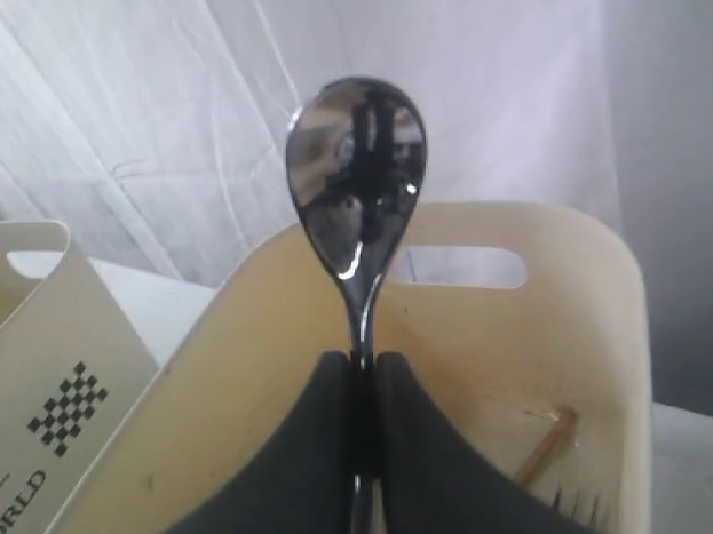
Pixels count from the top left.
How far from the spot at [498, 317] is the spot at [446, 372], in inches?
2.7 inches

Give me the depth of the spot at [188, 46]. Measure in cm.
39.5 centimetres

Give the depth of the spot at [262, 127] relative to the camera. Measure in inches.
16.3 inches

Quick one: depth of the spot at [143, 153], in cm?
52.2 centimetres

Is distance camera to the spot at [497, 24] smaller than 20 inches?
Yep

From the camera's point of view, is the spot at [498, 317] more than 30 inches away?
Nope

